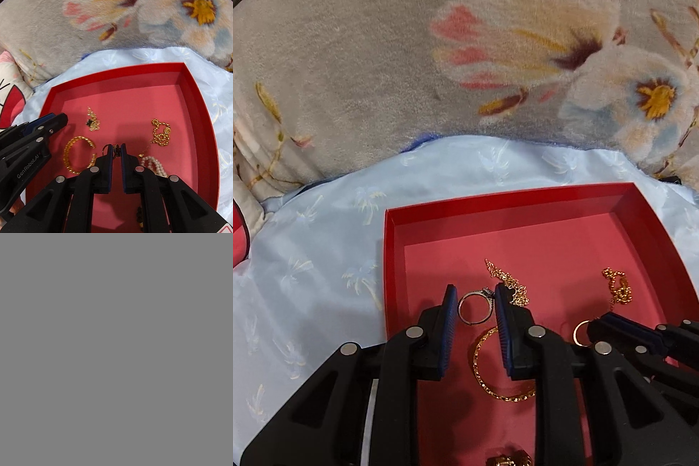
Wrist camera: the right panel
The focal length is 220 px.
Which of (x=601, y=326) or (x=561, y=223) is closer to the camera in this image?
(x=601, y=326)

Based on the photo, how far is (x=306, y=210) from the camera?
0.227 meters

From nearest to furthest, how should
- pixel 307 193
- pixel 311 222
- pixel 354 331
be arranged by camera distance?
pixel 354 331 < pixel 311 222 < pixel 307 193

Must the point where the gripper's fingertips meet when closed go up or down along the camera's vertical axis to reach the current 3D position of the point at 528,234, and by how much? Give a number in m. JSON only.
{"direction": "up", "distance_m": 0.033}

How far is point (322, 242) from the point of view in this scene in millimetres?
201

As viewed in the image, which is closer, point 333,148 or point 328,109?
point 328,109

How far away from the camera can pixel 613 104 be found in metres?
0.179

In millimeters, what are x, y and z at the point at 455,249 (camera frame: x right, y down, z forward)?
(-9, 14, 189)

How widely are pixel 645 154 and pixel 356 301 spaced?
406 mm

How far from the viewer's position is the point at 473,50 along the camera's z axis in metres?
0.151

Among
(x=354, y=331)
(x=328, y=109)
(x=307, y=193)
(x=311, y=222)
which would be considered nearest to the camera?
(x=354, y=331)

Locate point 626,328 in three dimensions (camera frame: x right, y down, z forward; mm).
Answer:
(100, 60, 102)

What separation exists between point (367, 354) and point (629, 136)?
333 millimetres

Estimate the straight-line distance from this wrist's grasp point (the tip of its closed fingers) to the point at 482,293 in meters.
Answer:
0.039

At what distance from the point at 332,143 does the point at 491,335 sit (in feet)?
0.906

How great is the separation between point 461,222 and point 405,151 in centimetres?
14.6

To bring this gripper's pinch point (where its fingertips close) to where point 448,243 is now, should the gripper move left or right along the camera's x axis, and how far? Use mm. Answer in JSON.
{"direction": "left", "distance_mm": 20}

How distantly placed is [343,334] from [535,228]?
0.198m

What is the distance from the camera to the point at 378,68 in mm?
160

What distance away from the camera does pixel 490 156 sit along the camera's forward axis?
0.766 ft

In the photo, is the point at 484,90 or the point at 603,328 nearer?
the point at 603,328

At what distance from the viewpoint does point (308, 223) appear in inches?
8.46

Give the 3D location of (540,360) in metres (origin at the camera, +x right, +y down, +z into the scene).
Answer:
(0.025, 0.044, 0.063)

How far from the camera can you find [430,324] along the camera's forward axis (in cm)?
8.5

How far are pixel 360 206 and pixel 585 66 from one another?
288 mm

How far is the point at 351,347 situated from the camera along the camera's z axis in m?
0.065

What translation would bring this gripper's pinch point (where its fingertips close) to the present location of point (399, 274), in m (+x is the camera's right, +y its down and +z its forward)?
(-0.055, -0.004, 0.026)
